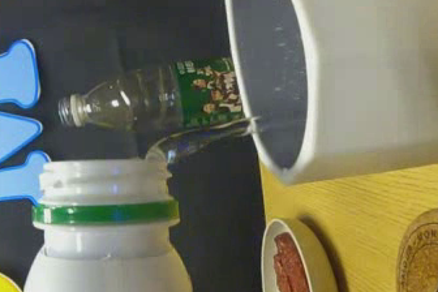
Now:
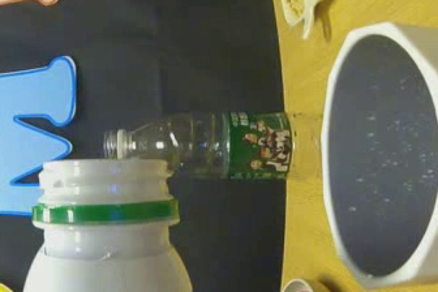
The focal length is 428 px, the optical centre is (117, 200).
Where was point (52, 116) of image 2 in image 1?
[19, 99]
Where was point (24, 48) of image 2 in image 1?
out of view
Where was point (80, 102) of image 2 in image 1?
[43, 81]
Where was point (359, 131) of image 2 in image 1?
[262, 43]
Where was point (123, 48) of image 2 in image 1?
[76, 25]
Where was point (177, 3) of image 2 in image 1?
out of view
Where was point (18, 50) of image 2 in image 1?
out of view
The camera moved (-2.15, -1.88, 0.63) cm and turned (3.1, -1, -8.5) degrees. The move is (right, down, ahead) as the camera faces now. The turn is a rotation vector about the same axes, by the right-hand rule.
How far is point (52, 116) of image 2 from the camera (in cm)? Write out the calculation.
In image 1: (19, 99)
Lens distortion: too large to triangulate
Depth by eye ~ 79.3 cm
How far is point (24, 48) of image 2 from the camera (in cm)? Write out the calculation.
In image 1: out of view, so can't triangulate
Depth by eye ~ 80.6 cm
